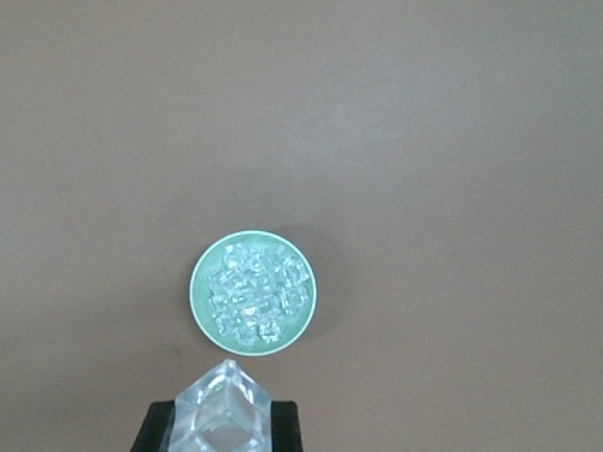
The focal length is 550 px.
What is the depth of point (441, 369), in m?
0.635
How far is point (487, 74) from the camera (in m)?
0.611
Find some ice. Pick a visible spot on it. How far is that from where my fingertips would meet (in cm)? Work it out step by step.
Where the fingertips would meet: pixel (222, 431), depth ≈ 16.4 cm
Ice: pixel (256, 292), depth ≈ 60.2 cm
Ahead = object depth − fingertip depth = 60.2 − 16.4 = 43.8 cm
Right of the fingertips ≈ 0.8 cm
Down from the fingertips ≈ 0.7 cm
Distance = √(ahead² + right² + down²) = √(43.8² + 0.8² + 0.7²) = 43.8 cm
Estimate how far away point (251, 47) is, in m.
0.618
